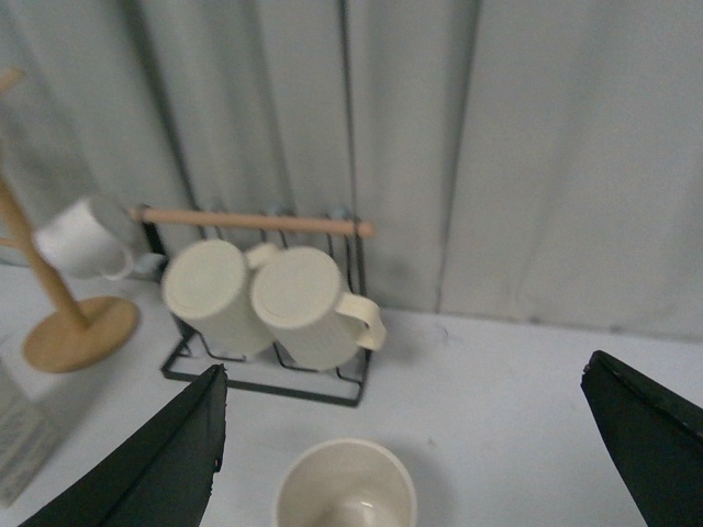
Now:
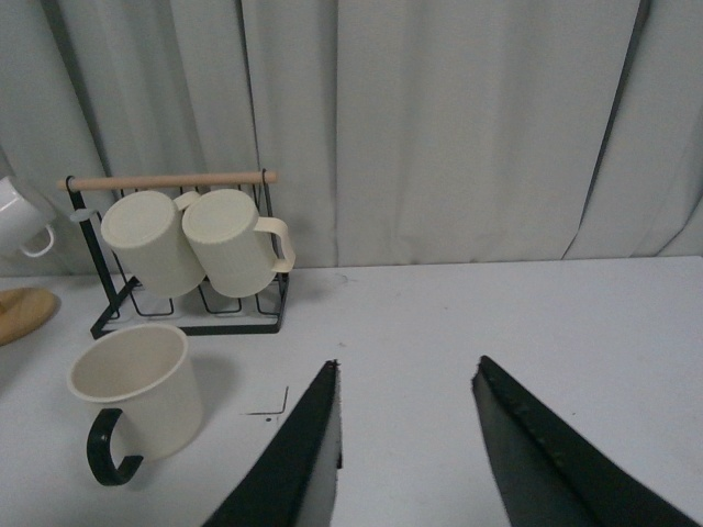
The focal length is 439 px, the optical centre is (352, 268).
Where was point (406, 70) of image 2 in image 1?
[572, 98]
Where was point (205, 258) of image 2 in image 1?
[277, 334]
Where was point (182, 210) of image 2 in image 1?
[255, 269]
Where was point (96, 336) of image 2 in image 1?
[164, 376]
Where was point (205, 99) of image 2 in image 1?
[294, 123]
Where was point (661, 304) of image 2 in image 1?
out of view
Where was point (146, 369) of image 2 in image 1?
hidden
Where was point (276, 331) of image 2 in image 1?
[355, 404]
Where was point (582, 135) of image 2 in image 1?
out of view
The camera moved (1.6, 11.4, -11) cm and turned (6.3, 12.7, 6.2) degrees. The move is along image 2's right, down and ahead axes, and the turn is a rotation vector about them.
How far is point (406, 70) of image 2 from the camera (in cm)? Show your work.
Match in image 1: (572, 98)
Lens distortion: small
With the camera's turn undone = (572, 98) rotated by (-6.3, -12.7, -6.2) degrees = (441, 147)
Parallax in y = 147 - 70 = 77 px
Pixels from centre = 147 - 268 = -121 px
Depth = (focal length × move down - pixels from centre × move ahead) / parallax = (439 × 11.4 - (-121) × (-11)) / 77 = (5004.6 - 1331) / 77 = 3673.6 / 77 = 47.7 cm
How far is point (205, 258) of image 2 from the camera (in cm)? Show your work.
Match in image 1: (277, 334)
Lens distortion: small
With the camera's turn undone = (277, 334) rotated by (-6.3, -12.7, -6.2) degrees = (179, 405)
Parallax in y = 405 - 258 = 147 px
Pixels from centre = 405 - 268 = 137 px
Depth = (focal length × move down - pixels from centre × move ahead) / parallax = (439 × 11.4 - 137 × (-11)) / 147 = (5004.6 - (-1507)) / 147 = 6511.6 / 147 = 44.3 cm
